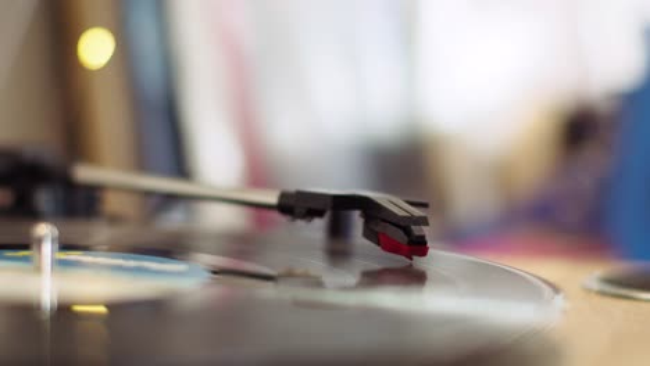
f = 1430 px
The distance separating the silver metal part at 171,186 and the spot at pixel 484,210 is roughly 16 centimeters.
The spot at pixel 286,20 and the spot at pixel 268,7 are 1 centimeter apart.
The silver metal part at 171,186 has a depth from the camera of 51 centimeters.
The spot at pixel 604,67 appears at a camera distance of 60 centimeters.
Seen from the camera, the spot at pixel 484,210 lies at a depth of 62 centimeters.
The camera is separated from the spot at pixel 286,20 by 66 centimeters.
